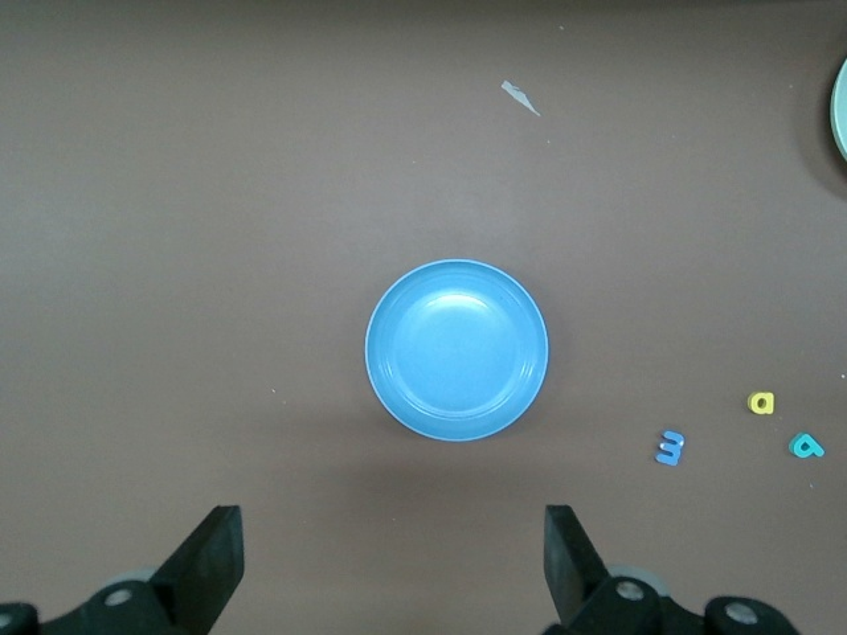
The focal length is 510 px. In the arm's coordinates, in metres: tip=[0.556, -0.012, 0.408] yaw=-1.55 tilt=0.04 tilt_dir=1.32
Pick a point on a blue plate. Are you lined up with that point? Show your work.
Blue plate: pixel (458, 351)
Spot straight below the gripper: (434, 351)
Error right in the picture ~ 0.027 m
Error up in the picture ~ -0.001 m
Picture right, in the arm's axes = (cos(yaw), sin(yaw)) = (cos(-1.55), sin(-1.55)) = (0.021, -1.000)
Picture up, in the arm's axes = (-sin(yaw), cos(yaw)) = (1.000, 0.021)
Move = error right * picture right + error up * picture up = 0.027 * (0.021, -1.000) + (-0.001) * (1.000, 0.021) = (0.000, -0.027) m
Goal = tip + move = (0.556, -0.012) + (0.000, -0.027) = (0.556, -0.039) m
Length of the move = sqrt(0.000**2 + (-0.027)**2) = 0.027 m
Lined up (within 0.02 m)? 0.027 >= 0.02, so no
